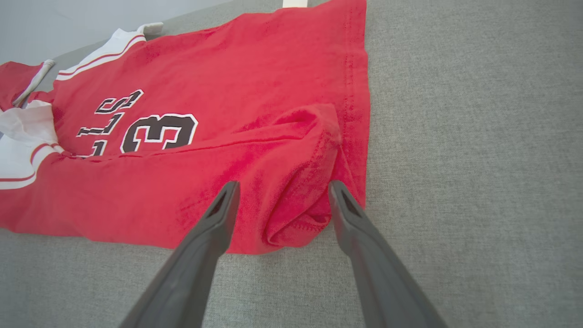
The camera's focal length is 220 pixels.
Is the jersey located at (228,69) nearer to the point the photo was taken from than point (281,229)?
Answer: No
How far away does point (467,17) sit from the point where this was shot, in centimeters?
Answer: Depth: 18.4 cm.
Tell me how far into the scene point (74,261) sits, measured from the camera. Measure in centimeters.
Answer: Somewhere near 18.0 cm.
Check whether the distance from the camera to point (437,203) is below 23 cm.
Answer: Yes
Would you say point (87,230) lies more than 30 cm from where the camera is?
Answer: No
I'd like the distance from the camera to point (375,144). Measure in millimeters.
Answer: Depth: 150 mm.
